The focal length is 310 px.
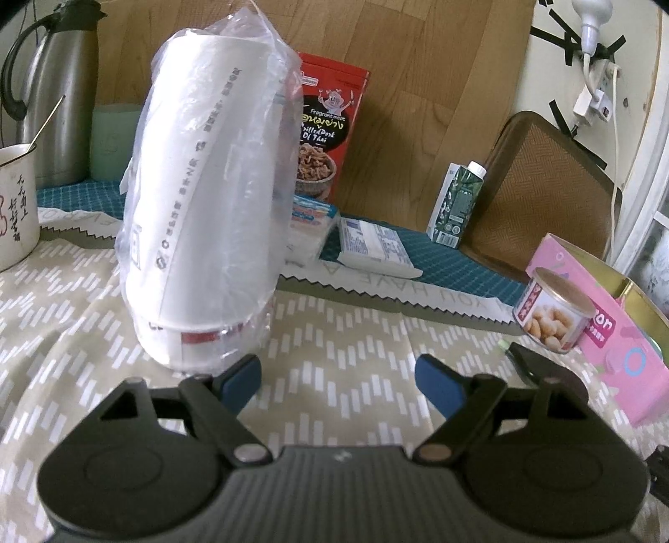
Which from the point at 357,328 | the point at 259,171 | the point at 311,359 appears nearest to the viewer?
the point at 259,171

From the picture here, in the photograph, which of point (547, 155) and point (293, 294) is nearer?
point (293, 294)

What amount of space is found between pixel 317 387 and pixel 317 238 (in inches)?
4.94

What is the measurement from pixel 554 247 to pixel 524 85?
27.1 centimetres

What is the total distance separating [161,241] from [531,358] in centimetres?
25.7

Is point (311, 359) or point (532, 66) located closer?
point (311, 359)

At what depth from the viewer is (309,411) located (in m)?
0.14

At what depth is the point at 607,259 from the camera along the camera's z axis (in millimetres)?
534

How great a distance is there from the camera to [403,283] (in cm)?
27.5

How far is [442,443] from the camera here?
62mm

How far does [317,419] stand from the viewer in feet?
0.46

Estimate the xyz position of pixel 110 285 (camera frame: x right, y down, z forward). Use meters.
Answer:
(-0.150, 0.000, 0.161)

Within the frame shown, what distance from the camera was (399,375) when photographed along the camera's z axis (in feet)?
0.58

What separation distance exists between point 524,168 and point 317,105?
35.3 centimetres

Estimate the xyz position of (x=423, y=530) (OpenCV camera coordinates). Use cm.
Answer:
(1.3, 4.0, 3.7)

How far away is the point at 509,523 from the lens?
1.41 inches

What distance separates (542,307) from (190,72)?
1.017 feet

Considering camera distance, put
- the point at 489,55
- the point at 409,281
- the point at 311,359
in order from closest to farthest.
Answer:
the point at 311,359 < the point at 409,281 < the point at 489,55

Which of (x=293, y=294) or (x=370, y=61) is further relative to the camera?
(x=370, y=61)

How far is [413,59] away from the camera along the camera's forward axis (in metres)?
0.34

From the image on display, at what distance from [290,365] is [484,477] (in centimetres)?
12.7

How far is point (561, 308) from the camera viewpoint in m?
0.23

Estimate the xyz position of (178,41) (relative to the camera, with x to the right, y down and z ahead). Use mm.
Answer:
(-61, -92, 77)
